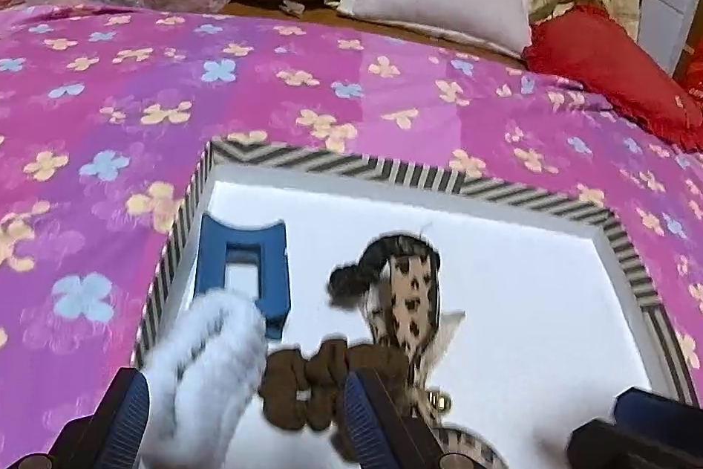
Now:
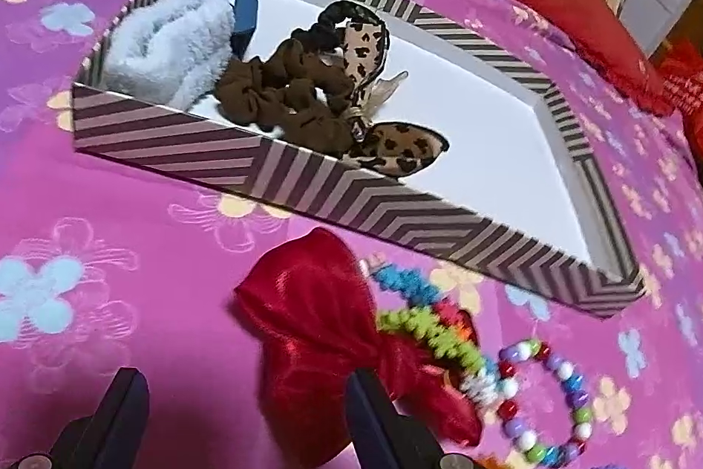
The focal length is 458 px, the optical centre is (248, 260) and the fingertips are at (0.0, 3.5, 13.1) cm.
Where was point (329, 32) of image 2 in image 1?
[372, 278]
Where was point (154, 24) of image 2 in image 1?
[176, 372]
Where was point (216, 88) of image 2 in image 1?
[258, 391]
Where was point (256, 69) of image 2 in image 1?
[298, 369]
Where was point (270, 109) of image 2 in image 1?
[321, 408]
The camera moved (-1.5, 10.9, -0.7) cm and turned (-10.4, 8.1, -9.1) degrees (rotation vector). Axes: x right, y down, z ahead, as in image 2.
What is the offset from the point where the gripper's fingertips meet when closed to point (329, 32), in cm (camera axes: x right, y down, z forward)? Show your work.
In image 1: (372, 278)
Lens distortion: too large to triangulate
Depth by eye ≈ 24.4 cm
Right of the camera ≈ 4.8 cm
Down from the camera ≈ -13.5 cm
Offset = (right, down, depth) - fingertips = (4.8, -13.5, 24.4) - (0.0, 3.5, 13.1) = (4.8, -17.0, 11.3) cm
Is that point where the fingertips would close? no
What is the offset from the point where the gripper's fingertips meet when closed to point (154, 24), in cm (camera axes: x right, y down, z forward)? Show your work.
In image 1: (176, 372)
Lens distortion: too large to triangulate
Depth by eye ≈ 17.8 cm
Right of the camera ≈ -4.1 cm
Down from the camera ≈ -10.3 cm
Offset = (right, down, depth) - fingertips = (-4.1, -10.3, 17.8) - (0.0, 3.5, 13.1) = (-4.1, -13.8, 4.7) cm
Is that point where the fingertips would close? no
